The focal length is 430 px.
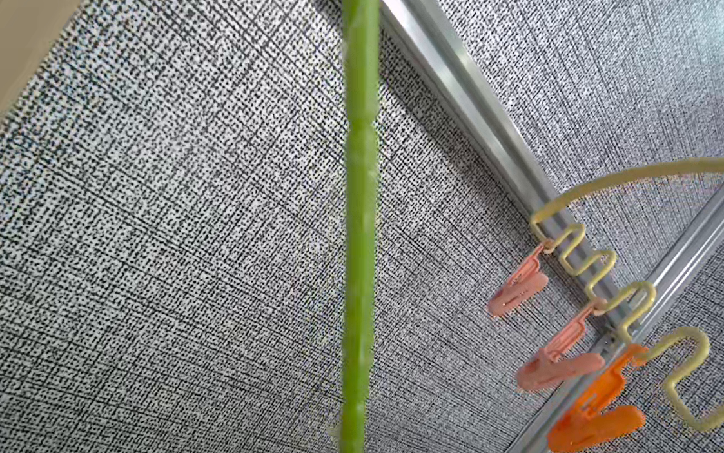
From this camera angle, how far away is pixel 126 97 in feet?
0.892

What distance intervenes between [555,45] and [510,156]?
112mm

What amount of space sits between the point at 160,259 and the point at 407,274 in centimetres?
24.0

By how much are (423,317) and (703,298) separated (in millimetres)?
462

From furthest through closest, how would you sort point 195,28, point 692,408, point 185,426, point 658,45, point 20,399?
point 692,408
point 658,45
point 185,426
point 20,399
point 195,28

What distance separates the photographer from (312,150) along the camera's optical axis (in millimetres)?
346

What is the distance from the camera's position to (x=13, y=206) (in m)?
0.263

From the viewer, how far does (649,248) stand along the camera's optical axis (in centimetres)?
66.1

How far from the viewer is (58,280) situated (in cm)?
28.7

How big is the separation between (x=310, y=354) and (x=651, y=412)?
51.7 centimetres

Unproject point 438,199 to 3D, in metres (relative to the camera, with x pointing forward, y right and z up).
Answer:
(0.429, 0.074, 0.024)

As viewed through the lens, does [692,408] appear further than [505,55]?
Yes

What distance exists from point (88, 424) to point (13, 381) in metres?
0.065

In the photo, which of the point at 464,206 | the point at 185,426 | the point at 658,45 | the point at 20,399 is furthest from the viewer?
the point at 658,45

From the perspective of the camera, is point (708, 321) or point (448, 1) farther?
point (708, 321)

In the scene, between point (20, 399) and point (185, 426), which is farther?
point (185, 426)

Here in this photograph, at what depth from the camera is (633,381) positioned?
0.657 meters

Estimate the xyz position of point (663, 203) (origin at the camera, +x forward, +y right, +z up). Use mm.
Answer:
(635, 425, 30)

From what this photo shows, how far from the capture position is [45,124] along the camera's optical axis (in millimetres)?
257

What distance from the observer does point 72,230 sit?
0.926 ft

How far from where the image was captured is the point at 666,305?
671 millimetres

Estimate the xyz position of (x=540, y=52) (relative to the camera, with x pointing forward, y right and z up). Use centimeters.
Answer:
(41.6, 16.6, 15.1)

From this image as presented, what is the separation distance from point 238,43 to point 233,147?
67 mm
